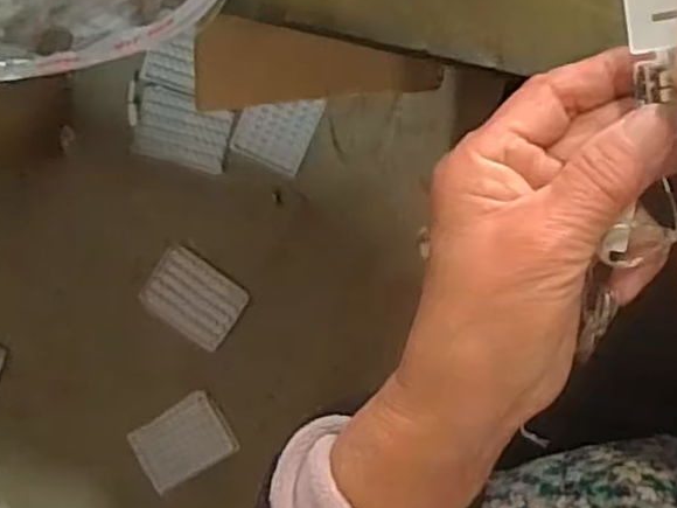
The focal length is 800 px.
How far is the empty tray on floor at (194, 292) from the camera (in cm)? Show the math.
Endpoints: (153, 268), (235, 326)
Physical size ≈ 13.5 cm
Size in the image = √((235 − 153)² + (326 − 268)²) = 100 px
Distance = focal length × physical size / size in the image = 800 × 13.5 / 100 = 108.0 cm
